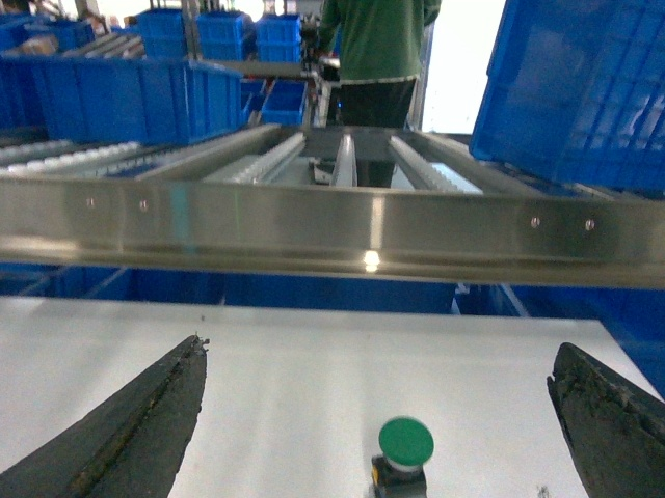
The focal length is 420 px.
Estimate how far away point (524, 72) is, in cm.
52.5
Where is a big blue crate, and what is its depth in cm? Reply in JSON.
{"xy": [149, 101], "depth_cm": 88.2}
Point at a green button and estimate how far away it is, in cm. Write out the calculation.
Pixel: (405, 440)
Endpoints: (379, 441), (433, 441)
Apparent size = 433 − 379 = 54 px
Physical size ≈ 3.7 cm
Depth = focal length × physical size ÷ apparent size = 420 × 3.7 ÷ 54 = 28.8 cm
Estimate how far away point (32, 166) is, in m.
0.61
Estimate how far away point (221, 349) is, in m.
0.46
